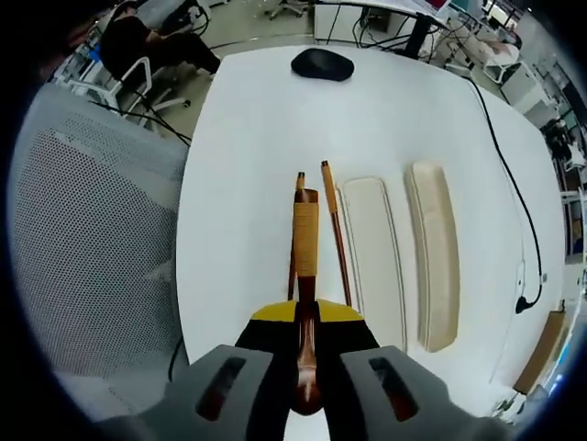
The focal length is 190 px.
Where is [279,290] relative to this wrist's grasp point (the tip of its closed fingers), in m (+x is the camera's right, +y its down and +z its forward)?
(-0.037, 0.027, 0.070)

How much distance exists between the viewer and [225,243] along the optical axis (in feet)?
0.686

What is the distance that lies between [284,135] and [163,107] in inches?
68.37

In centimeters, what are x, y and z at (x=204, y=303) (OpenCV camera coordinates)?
(-11.9, 10.8, 19.6)

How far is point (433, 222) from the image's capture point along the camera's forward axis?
7.67 inches

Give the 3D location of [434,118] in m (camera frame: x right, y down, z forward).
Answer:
(0.214, -0.157, 0.236)

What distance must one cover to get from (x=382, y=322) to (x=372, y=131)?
0.239 m

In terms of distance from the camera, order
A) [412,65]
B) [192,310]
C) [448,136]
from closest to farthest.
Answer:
[192,310]
[448,136]
[412,65]

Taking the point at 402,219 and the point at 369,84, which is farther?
the point at 369,84

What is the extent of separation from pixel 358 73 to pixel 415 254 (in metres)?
0.293

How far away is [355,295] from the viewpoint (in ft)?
0.633

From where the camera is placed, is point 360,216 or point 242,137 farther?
point 242,137

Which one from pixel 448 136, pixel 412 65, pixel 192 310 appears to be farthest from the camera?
pixel 412 65

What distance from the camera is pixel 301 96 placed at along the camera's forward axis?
245 mm

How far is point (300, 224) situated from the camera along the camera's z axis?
0.403 feet

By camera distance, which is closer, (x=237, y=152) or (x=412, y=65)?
(x=237, y=152)

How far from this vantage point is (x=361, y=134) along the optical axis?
23.0 centimetres

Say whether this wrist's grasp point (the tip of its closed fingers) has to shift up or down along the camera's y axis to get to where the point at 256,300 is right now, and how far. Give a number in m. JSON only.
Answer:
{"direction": "down", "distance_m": 0.040}

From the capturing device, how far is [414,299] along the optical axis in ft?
0.616

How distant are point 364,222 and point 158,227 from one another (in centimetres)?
27.3

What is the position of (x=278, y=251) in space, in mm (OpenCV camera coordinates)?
(-27, 39, 206)

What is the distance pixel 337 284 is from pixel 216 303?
0.142m

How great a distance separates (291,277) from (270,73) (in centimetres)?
31.0

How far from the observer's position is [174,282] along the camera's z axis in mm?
219

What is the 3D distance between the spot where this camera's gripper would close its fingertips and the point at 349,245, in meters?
0.088

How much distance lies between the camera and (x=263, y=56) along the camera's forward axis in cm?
27.3

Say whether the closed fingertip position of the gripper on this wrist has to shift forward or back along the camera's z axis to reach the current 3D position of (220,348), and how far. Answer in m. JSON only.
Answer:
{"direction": "back", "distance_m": 0.071}
